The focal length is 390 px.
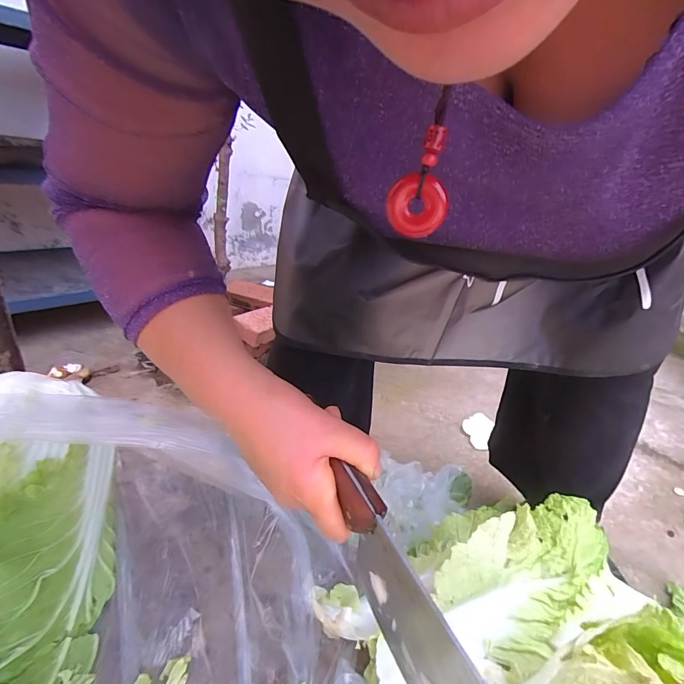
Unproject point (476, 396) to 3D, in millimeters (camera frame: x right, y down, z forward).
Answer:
(427, 172, 1228)

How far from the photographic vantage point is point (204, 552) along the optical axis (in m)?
0.444

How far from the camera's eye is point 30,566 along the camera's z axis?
32.2 cm

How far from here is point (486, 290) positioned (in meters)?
0.493

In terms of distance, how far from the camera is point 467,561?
40.5 centimetres

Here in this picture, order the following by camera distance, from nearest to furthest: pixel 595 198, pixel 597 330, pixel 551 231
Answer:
pixel 595 198, pixel 551 231, pixel 597 330

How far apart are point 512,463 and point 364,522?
59.9 cm

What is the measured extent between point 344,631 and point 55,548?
266mm

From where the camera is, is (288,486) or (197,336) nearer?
(288,486)

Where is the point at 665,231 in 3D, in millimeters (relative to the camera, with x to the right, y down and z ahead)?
(178, -61, 213)

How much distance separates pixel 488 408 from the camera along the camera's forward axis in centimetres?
116.2

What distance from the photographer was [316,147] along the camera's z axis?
234 mm

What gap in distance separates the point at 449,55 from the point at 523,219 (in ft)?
0.498

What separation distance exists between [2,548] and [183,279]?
261 mm

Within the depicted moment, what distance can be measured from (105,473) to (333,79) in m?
0.431

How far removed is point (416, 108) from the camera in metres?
0.197

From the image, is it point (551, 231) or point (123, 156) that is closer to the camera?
point (551, 231)

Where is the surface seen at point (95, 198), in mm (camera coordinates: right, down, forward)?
(-178, -104, 280)

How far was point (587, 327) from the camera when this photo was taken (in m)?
0.480

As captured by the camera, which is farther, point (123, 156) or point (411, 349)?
point (411, 349)

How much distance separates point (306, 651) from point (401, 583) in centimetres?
20.7

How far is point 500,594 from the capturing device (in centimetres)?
41.5

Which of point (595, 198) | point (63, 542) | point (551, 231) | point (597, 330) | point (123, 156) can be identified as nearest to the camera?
point (595, 198)
